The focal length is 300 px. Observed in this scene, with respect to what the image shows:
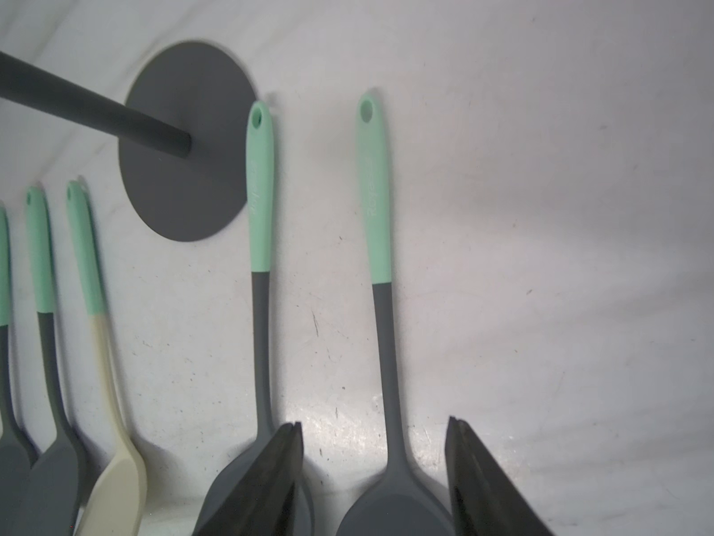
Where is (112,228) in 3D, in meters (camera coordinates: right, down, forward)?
(-0.216, -0.033, 0.277)

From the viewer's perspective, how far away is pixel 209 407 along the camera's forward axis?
9.81 inches

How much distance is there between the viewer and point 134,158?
0.846 feet

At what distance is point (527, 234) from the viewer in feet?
0.534

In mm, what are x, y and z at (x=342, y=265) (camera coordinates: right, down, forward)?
(-9, -2, 203)

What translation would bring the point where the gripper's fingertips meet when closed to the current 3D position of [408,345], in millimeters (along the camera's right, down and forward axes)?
(28, -4, 95)

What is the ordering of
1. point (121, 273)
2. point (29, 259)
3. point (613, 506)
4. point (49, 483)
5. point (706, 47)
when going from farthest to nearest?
point (29, 259) → point (49, 483) → point (121, 273) → point (613, 506) → point (706, 47)

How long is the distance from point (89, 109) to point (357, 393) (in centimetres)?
22.4

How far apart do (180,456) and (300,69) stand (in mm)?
303

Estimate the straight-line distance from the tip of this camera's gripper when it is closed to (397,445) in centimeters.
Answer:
11.0

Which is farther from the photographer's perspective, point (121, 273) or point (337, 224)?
point (121, 273)

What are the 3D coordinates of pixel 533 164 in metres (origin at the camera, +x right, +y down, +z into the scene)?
(0.097, -0.053, 0.160)

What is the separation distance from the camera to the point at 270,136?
0.683ft

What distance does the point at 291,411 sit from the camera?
0.223m

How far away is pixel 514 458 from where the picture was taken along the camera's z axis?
0.562ft

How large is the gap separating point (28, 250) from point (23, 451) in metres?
0.196

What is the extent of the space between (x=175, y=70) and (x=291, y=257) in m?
0.166

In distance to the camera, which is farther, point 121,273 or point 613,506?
point 121,273

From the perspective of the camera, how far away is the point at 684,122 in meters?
0.136

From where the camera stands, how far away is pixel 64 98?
0.540ft

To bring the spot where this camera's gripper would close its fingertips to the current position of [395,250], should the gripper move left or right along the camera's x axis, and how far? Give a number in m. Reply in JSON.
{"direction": "right", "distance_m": 0.019}

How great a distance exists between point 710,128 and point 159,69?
0.350 meters

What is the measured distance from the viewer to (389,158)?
0.188 m

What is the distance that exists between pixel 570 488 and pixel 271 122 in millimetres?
283

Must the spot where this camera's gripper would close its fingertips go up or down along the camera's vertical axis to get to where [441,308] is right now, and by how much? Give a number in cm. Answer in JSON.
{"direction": "up", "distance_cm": 2.7}

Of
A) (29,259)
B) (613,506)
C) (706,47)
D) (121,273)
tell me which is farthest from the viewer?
(29,259)

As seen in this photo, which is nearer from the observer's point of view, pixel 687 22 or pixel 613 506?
pixel 687 22
